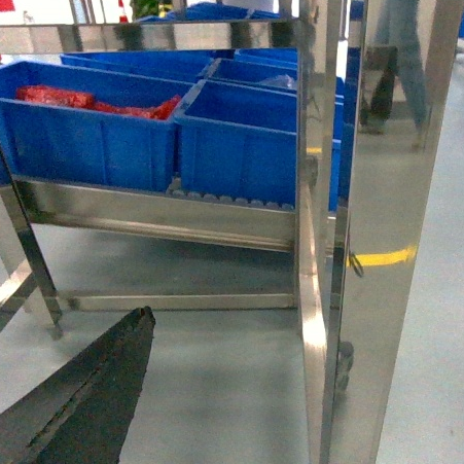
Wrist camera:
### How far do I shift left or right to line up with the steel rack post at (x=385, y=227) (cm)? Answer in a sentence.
Lining my fingers up with the steel rack post at (x=385, y=227) takes a sideways move of 4.4 cm to the right.

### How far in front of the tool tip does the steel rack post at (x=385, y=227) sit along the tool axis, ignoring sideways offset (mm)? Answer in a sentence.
The approach-axis offset between the TCP and the steel rack post at (x=385, y=227) is 110 mm.

